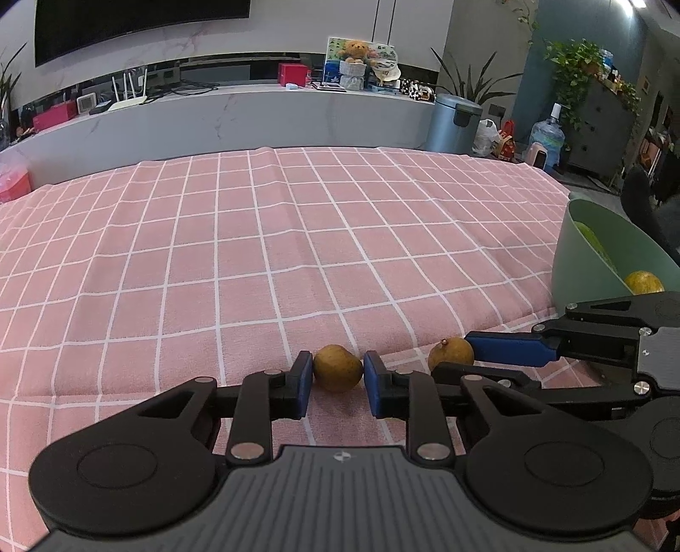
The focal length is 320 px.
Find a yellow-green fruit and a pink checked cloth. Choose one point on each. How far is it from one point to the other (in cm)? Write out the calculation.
Yellow-green fruit: pixel (338, 370), depth ~ 15.5 cm
Pink checked cloth: pixel (145, 278), depth ~ 20.8 cm
Offset across the image ~ 15.4 cm
Depth offset = 20.8 - 15.5 = 5.3 cm
Straight-line distance = sqrt(offset across the image**2 + depth offset**2) = sqrt(15.4**2 + 5.3**2) = 16.3 cm
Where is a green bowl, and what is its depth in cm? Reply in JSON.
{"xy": [582, 277], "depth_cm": 17.6}
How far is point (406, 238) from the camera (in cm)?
28.5
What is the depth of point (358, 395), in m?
0.167
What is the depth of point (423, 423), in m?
0.071
